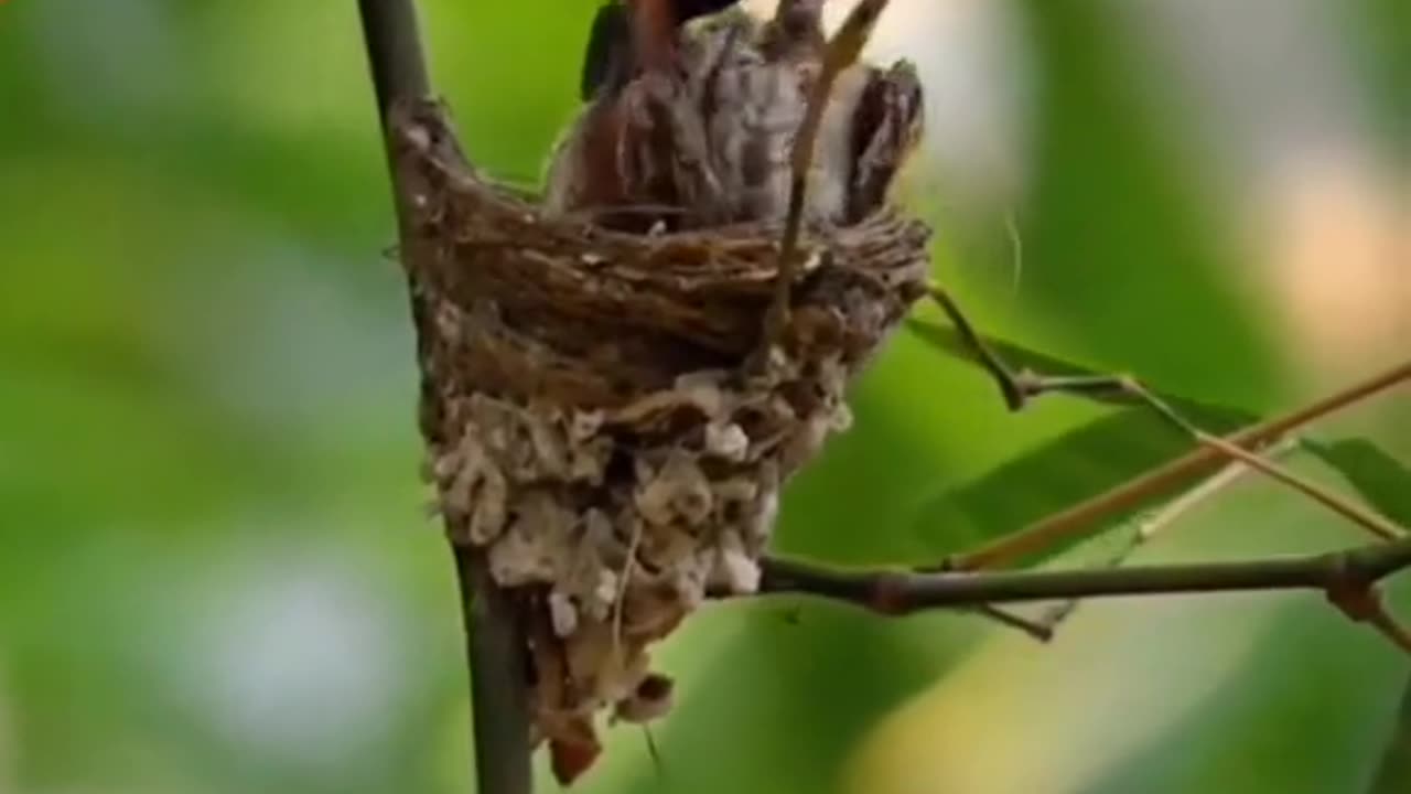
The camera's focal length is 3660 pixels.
| the thin twig at (1162, 524) longest visible dimension | 4.2 centimetres |
| the thin twig at (1162, 524) distance from viewpoint | 50.8 centimetres |
